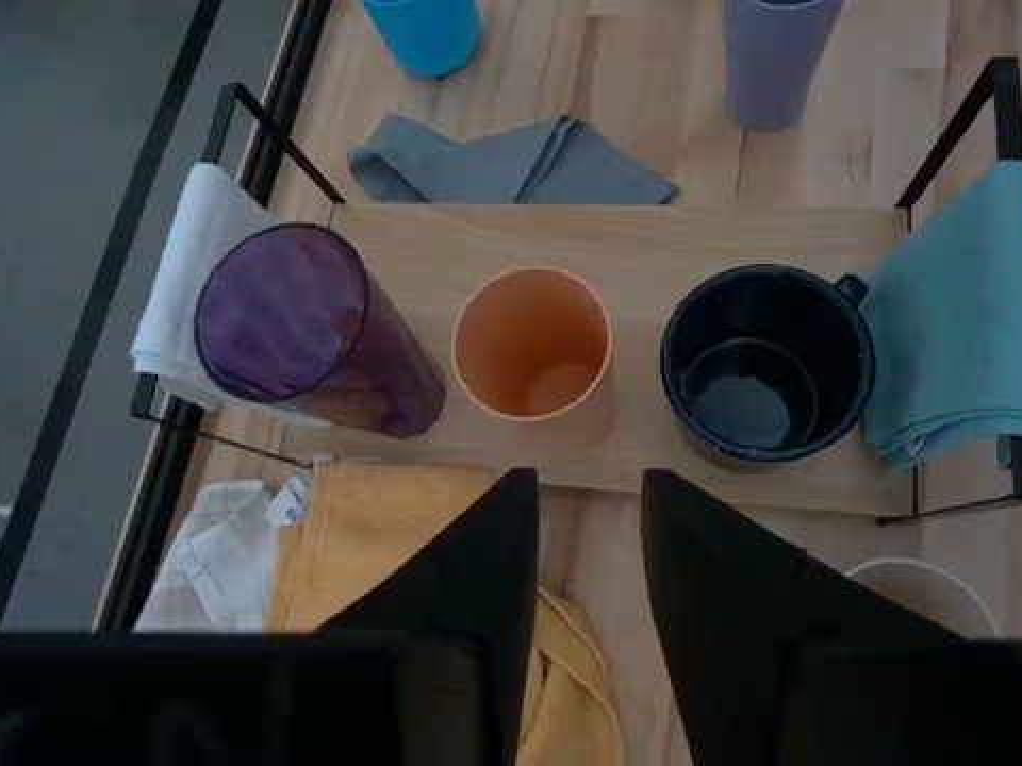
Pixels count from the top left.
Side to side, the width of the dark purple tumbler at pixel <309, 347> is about 0.083 m.
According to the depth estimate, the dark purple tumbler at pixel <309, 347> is 0.380 m from the camera.
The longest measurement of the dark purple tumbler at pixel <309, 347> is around 0.121 m.
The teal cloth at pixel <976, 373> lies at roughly 0.284 m from the camera.
